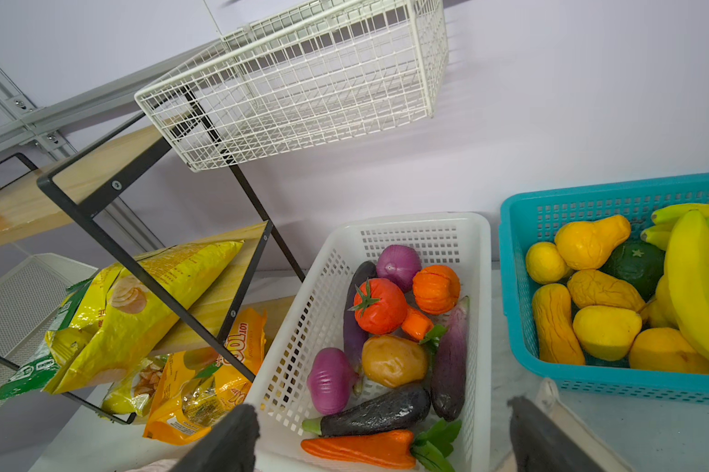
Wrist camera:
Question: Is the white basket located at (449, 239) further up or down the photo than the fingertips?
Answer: Up.

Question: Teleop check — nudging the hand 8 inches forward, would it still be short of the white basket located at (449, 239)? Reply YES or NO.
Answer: YES.

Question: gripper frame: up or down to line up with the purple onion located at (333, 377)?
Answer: Down.

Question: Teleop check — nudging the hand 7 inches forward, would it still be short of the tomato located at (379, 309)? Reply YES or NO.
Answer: YES.

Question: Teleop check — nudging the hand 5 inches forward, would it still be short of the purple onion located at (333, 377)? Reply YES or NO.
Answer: YES.

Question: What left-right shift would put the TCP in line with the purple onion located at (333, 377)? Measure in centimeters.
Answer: Left by 5.2 centimeters.

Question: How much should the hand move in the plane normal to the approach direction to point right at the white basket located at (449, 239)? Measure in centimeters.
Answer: Right by 11.7 centimeters, down by 12.9 centimeters.

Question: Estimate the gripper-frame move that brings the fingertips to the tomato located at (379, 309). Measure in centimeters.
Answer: Right by 0.5 centimeters, down by 17.2 centimeters, forward by 26.3 centimeters.

